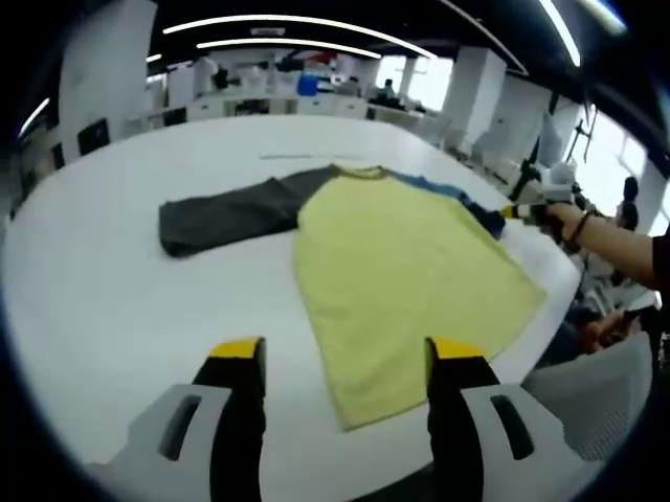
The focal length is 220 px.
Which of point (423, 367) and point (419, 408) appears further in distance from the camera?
point (423, 367)

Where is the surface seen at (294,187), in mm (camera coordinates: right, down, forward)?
(-85, -104, 372)

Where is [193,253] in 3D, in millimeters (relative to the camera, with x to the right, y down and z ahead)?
(-182, 8, 225)

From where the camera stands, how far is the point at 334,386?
0.149 metres

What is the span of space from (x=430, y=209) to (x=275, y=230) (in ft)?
0.916

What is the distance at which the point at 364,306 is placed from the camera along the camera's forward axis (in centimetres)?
21.2

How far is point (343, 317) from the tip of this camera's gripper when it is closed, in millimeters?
77

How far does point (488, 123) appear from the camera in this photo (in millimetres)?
3046

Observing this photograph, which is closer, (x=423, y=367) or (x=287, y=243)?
(x=423, y=367)

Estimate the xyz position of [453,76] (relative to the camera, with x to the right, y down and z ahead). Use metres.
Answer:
(2.143, -3.314, 2.965)

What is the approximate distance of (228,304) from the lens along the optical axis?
188mm

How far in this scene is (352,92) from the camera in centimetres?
322.4

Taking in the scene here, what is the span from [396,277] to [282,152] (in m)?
0.434

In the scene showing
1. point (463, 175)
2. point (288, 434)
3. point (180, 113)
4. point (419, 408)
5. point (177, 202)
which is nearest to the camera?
point (288, 434)

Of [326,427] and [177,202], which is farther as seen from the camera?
[177,202]

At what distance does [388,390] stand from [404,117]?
289.0 cm

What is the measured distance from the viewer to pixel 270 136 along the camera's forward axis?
23.77 inches

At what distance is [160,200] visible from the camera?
30.0cm

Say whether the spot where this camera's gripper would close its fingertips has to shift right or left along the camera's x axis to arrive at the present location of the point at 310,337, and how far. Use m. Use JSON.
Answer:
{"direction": "left", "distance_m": 0.026}

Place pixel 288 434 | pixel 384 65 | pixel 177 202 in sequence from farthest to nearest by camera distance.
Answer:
pixel 384 65, pixel 177 202, pixel 288 434

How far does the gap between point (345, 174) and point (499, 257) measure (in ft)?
1.108

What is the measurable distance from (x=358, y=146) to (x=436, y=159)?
0.966 feet

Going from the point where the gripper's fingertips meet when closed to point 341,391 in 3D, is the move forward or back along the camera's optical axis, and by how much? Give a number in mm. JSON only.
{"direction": "forward", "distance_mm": 22}

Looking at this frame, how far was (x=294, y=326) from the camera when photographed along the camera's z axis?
0.609 feet

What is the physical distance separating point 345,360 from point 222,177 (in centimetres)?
39.9

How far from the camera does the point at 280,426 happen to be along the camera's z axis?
0.117 meters

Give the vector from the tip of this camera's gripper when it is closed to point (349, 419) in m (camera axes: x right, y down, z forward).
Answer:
(0.007, 0.078, 0.004)
